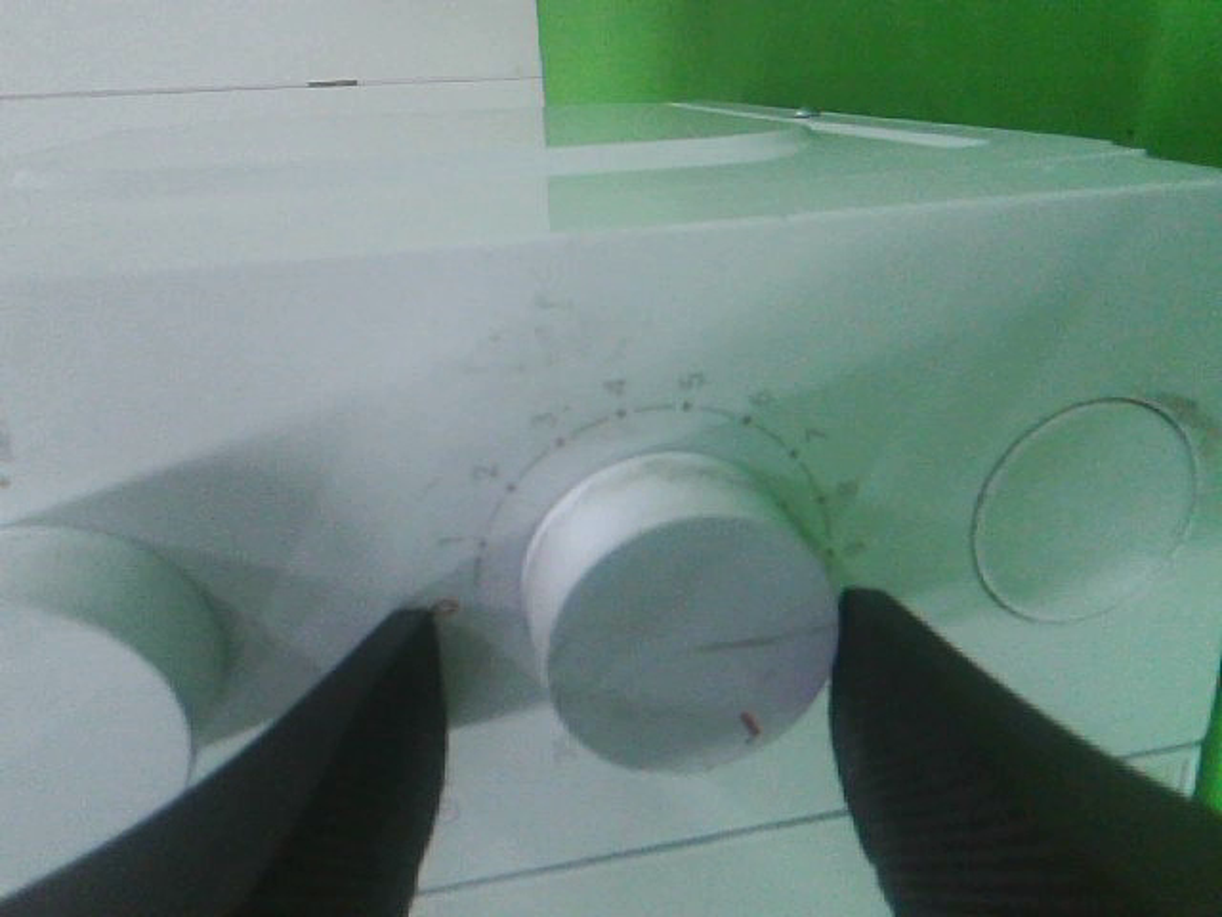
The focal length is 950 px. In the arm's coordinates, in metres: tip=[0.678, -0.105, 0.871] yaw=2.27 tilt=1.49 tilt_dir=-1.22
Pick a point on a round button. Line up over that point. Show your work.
Round button: at (1083, 505)
Where the gripper would land: (614, 670)
Offset right in the image ≈ -0.005 m (measured in the arm's xy plane; from this camera angle, the point appears right of the landing spot)
Offset up in the image ≈ 0.020 m
Image right, in the arm's axes = (cos(yaw), sin(yaw)) = (cos(2.27), sin(2.27)) = (-0.644, 0.765)
Image up, in the arm's axes = (-sin(yaw), cos(yaw)) = (-0.765, -0.644)
Move = offset right * image right + offset up * image up = -0.005 * (-0.644, 0.765) + 0.020 * (-0.765, -0.644) = (-0.012, -0.017) m
Goal = tip + move = (0.678, -0.105) + (-0.012, -0.017) = (0.666, -0.122) m
Distance to move = sqrt((-0.012)^2 + (-0.017)^2) = 0.021 m
Already lined up (within 0.02 m)? 0.021 >= 0.02, so no
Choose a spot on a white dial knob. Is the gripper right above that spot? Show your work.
White dial knob: at (678, 612)
Where the gripper would land: (614, 670)
Offset right in the image ≈ 0.011 m
Offset up in the image ≈ 0.009 m
Image right, in the arm's axes = (cos(yaw), sin(yaw)) = (cos(2.27), sin(2.27)) = (-0.644, 0.765)
Image up, in the arm's axes = (-sin(yaw), cos(yaw)) = (-0.765, -0.644)
Move = offset right * image right + offset up * image up = 0.011 * (-0.644, 0.765) + 0.009 * (-0.765, -0.644) = (-0.014, 0.003) m
Goal = tip + move = (0.678, -0.105) + (-0.014, 0.003) = (0.664, -0.102) m
Distance to move = sqrt((-0.014)^2 + 0.003^2) = 0.014 m
Lined up (within 0.02 m)? 0.014 < 0.02, so yes
